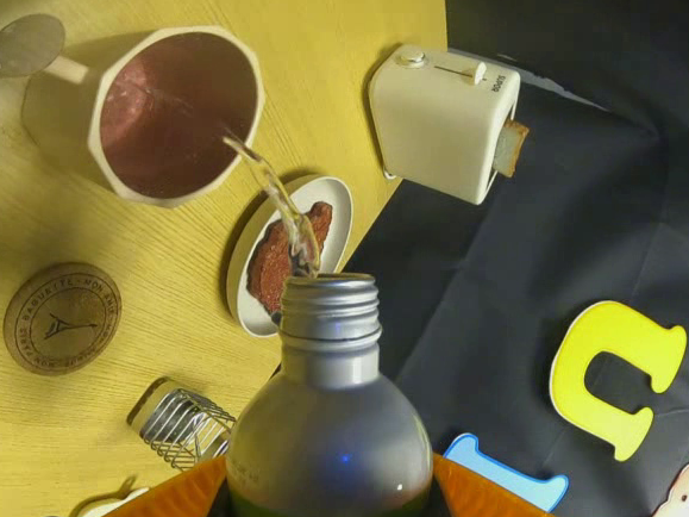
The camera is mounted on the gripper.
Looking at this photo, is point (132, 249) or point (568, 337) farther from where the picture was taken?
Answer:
point (568, 337)
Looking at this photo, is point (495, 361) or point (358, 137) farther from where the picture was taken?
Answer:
point (495, 361)
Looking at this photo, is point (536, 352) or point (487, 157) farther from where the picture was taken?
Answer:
point (536, 352)
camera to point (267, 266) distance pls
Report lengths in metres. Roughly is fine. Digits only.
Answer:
0.38
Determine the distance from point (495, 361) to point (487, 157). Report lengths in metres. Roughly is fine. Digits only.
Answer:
0.39
